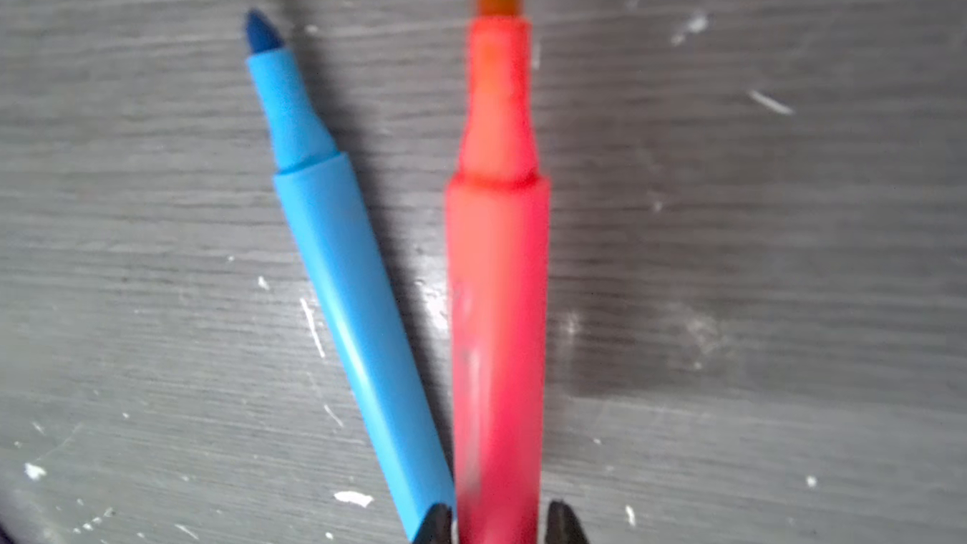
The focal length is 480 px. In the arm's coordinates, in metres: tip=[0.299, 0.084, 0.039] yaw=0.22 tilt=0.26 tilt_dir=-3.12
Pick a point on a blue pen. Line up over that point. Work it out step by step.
Blue pen: pixel (316, 180)
Where the gripper would land: (500, 526)
Error right in the picture ≈ -0.040 m
Error up in the picture ≈ 0.059 m
Picture right, in the arm's axes = (cos(yaw), sin(yaw)) = (cos(0.22), sin(0.22)) = (0.976, 0.218)
Picture up, in the arm's axes = (-sin(yaw), cos(yaw)) = (-0.218, 0.976)
Move = error right × picture right + error up × picture up = -0.040 × (0.976, 0.218) + 0.059 × (-0.218, 0.976) = (-0.052, 0.049) m
New position = tip + move = (0.299, 0.084) + (-0.052, 0.049) = (0.247, 0.133) m
Distance to move = √((-0.052)² + 0.049²) = 0.071 m
Lined up before the move (within 0.02 m)? 0.071 ≥ 0.02, so no
